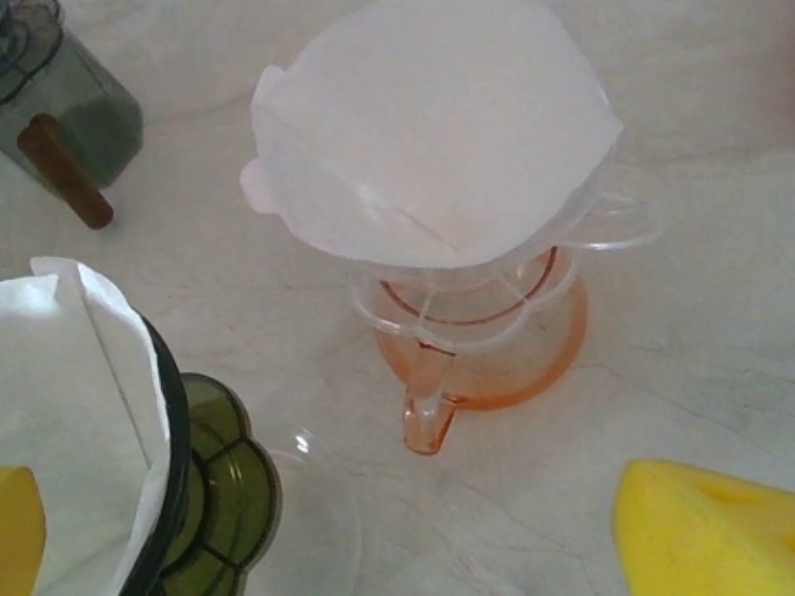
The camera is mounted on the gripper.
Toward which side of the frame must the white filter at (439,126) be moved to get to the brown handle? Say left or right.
left
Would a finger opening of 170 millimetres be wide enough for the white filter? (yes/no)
Yes
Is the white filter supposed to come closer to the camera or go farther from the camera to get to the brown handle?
farther
